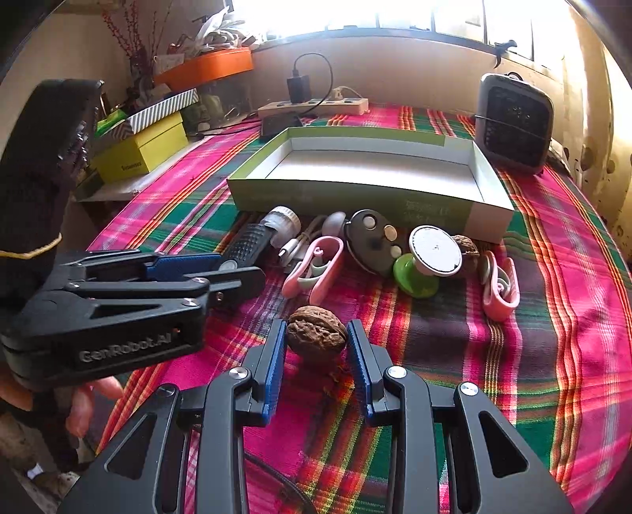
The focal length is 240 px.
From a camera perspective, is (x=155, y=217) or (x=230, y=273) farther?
(x=155, y=217)

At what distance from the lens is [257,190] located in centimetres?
19.7

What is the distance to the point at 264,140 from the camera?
0.36m

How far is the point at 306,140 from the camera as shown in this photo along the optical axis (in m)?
0.29

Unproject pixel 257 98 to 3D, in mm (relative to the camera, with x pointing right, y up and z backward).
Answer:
(-173, 510, -600)

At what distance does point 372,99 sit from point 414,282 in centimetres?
59.0

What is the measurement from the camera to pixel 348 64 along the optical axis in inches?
18.31

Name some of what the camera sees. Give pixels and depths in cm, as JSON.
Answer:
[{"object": "walnut", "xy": [316, 330], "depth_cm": 10.7}]

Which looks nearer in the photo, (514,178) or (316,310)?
(316,310)

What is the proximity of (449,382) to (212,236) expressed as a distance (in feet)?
0.70

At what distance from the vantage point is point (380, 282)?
151mm

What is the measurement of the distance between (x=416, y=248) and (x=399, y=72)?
0.59 metres

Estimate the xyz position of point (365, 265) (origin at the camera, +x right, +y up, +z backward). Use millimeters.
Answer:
(31, 0, -146)

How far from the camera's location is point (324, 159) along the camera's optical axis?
0.28 meters

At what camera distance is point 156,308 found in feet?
0.23

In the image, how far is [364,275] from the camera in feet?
0.51

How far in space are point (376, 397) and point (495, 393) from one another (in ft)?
0.28

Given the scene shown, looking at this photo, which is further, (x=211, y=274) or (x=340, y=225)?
(x=340, y=225)
